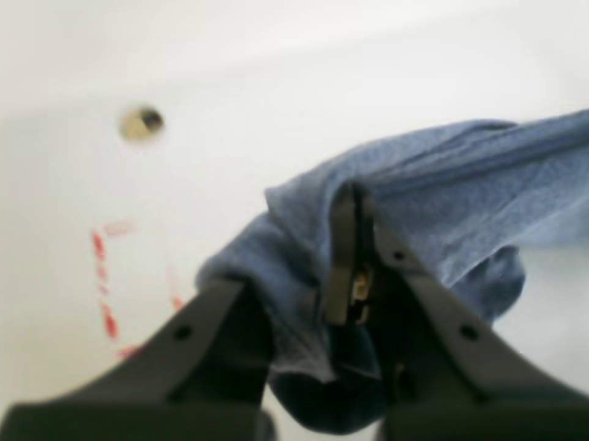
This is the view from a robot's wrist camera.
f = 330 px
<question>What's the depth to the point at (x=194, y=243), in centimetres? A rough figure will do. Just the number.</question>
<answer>44</answer>
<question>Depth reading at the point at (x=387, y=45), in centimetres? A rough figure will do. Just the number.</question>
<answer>54</answer>
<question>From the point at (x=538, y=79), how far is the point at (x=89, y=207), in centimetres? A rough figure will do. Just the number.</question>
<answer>68</answer>
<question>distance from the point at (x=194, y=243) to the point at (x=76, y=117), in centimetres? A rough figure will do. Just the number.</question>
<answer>29</answer>
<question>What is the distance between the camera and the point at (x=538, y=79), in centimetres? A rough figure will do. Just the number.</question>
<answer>47</answer>
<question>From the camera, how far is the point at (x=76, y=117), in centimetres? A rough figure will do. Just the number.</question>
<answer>54</answer>
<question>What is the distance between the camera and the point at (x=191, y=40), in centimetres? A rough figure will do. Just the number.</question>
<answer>51</answer>
